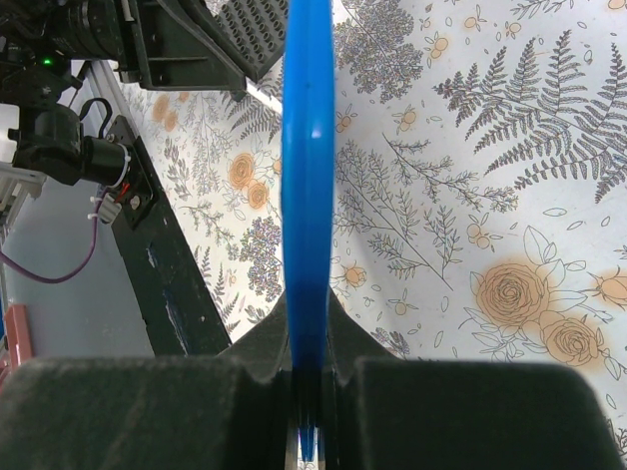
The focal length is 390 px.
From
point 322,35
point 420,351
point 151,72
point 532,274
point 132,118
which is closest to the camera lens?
point 322,35

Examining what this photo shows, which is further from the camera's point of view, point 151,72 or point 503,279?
point 151,72

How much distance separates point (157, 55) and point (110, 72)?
45.1 cm

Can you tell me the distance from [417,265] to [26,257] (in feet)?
2.786

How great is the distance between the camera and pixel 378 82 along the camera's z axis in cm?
33.3

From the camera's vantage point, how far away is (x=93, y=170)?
522 millimetres

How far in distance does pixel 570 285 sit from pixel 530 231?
4.0cm

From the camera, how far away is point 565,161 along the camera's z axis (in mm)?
240

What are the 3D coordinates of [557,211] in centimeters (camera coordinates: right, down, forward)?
(15.0, -1.5, 23.8)

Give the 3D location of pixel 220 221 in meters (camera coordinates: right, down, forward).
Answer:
(-0.103, -0.015, 0.434)

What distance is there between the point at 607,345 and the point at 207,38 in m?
0.334

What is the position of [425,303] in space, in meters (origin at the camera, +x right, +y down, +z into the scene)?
(0.080, 0.049, 0.280)

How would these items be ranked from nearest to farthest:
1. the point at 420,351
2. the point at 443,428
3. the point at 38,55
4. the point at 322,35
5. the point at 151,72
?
the point at 443,428 < the point at 322,35 < the point at 420,351 < the point at 151,72 < the point at 38,55

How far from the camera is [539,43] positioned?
25.9 cm

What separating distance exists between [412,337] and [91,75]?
0.753 m

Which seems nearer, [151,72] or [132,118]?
[151,72]

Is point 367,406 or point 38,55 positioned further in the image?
point 38,55

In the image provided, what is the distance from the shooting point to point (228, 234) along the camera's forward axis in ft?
1.388

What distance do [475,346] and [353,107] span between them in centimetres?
21.8

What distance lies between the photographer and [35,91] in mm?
374

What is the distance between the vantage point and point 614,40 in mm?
234

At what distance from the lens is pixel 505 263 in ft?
0.826

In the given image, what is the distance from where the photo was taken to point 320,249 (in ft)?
0.219
